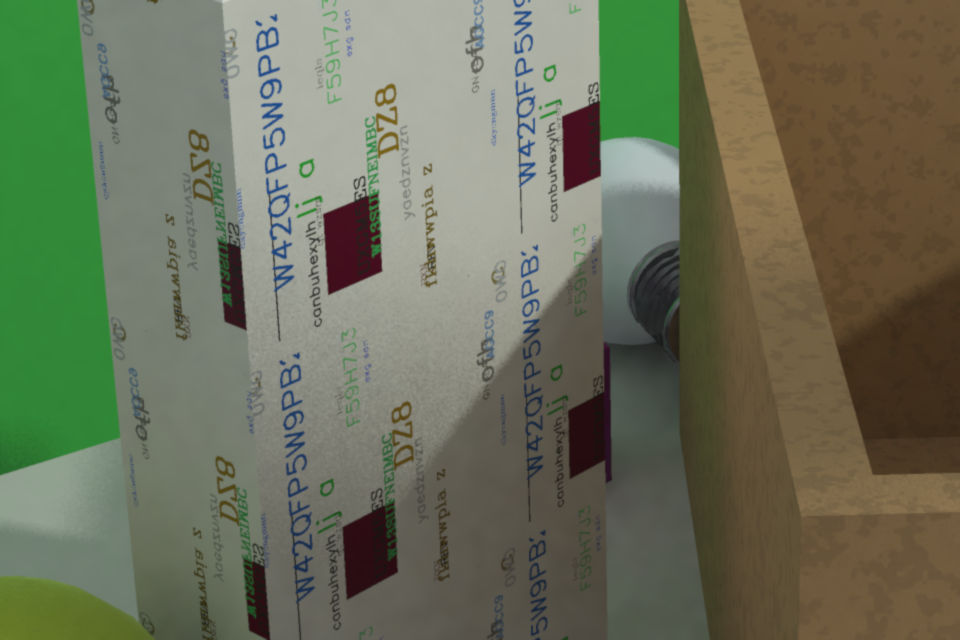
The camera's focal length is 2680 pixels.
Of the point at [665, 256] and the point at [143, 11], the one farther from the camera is the point at [665, 256].
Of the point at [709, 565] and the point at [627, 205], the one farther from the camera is the point at [627, 205].
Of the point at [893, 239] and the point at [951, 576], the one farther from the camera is the point at [893, 239].
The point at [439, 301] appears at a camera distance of 0.494 m.
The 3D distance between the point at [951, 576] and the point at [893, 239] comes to 0.256 m.
